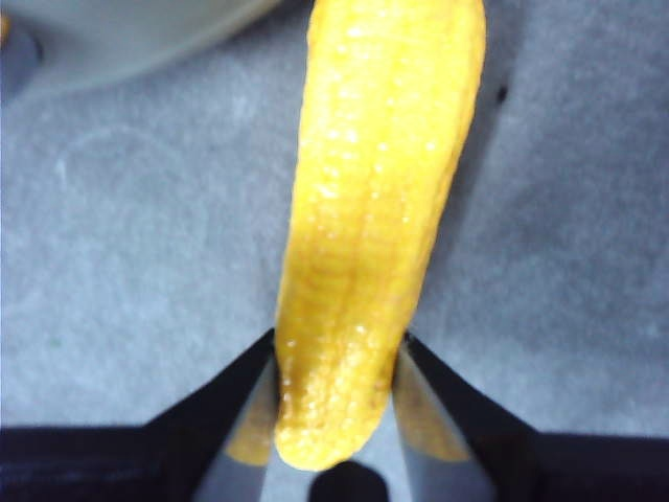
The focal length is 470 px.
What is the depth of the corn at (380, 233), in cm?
11.0
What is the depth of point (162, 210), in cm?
15.1
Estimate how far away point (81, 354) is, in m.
0.163
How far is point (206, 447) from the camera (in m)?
0.075
